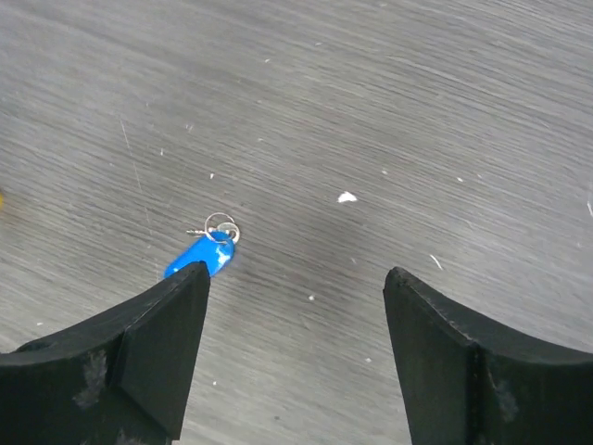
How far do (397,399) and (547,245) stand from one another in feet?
0.415

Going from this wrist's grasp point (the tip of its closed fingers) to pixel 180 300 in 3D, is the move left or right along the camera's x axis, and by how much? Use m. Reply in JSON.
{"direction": "left", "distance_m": 0.034}

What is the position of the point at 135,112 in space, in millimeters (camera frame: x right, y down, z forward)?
(-100, -68, 250)

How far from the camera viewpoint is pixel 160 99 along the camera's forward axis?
0.818ft

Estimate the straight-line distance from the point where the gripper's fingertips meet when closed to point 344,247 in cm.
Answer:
9.4

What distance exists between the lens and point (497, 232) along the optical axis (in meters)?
0.234

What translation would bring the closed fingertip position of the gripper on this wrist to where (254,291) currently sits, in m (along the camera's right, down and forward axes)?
(-0.025, 0.021, 0.091)

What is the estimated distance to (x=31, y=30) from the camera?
0.842 ft

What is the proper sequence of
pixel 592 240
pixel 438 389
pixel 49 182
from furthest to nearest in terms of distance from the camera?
pixel 49 182 → pixel 592 240 → pixel 438 389

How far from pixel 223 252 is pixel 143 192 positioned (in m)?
0.063

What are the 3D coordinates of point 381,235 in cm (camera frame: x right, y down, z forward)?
(5.0, 0.7, 23.8)

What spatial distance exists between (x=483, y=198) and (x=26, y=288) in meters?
0.284

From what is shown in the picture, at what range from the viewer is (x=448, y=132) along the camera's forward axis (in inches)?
9.37

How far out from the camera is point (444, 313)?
3.78 inches

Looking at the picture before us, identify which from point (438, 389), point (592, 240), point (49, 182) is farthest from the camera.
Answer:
point (49, 182)

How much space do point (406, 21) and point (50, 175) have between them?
239 millimetres

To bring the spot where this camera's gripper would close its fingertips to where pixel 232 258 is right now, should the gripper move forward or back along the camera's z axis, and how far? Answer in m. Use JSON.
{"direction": "forward", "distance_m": 0.093}

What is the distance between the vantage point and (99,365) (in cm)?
7.2

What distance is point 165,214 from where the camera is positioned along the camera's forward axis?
0.807ft

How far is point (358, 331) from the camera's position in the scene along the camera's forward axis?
23.6 centimetres

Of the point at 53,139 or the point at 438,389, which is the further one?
the point at 53,139

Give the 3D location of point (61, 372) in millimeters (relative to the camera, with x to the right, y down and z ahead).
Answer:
(-36, 23, 61)

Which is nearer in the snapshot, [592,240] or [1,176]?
[592,240]

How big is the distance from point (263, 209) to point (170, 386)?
14.3 cm

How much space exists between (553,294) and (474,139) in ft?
0.334

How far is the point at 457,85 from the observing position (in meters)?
0.239

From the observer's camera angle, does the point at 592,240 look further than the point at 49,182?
No
